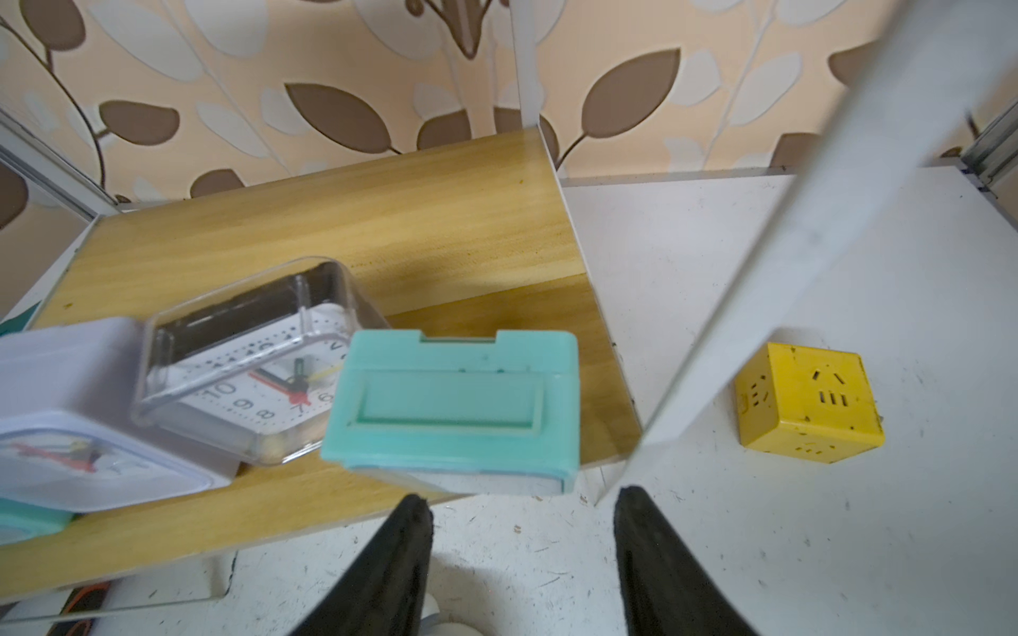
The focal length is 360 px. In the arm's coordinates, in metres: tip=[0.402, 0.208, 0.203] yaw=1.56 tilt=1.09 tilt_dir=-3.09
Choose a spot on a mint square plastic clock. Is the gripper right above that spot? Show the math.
Mint square plastic clock: at (451, 407)
Where the gripper would land: (547, 558)
Error right in the picture ≈ -0.013 m
Error up in the picture ≈ 0.018 m
Picture right, in the arm's axes = (cos(yaw), sin(yaw)) = (cos(1.56), sin(1.56)) = (0.011, 1.000)
Picture up, in the arm's axes = (-sin(yaw), cos(yaw)) = (-1.000, 0.011)
Move = error right × picture right + error up × picture up = -0.013 × (0.011, 1.000) + 0.018 × (-1.000, 0.011) = (-0.018, -0.013) m
Target = tip + move = (0.402, 0.208) + (-0.018, -0.013) = (0.384, 0.195) m
Length of the move = √((-0.018)² + (-0.013)²) = 0.022 m
Lined up (within 0.02 m)? 0.022 ≥ 0.02, so no
